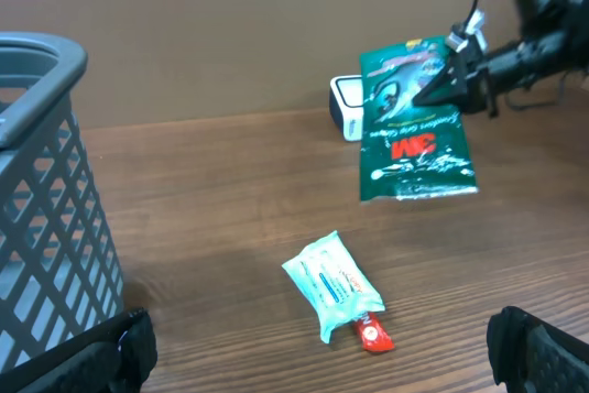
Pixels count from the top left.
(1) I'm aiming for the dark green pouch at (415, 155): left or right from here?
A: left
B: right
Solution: B
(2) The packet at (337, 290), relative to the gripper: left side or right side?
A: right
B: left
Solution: A
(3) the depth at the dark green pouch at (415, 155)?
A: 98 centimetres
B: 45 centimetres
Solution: B
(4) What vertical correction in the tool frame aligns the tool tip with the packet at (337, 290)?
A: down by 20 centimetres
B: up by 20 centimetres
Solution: A
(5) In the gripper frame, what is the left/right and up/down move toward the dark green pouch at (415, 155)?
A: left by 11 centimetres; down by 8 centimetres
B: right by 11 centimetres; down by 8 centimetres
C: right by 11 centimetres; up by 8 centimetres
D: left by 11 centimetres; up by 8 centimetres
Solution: B
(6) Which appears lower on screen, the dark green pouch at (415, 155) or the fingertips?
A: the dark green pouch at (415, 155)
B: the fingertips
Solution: B
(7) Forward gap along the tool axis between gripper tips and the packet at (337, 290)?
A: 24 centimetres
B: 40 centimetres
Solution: A
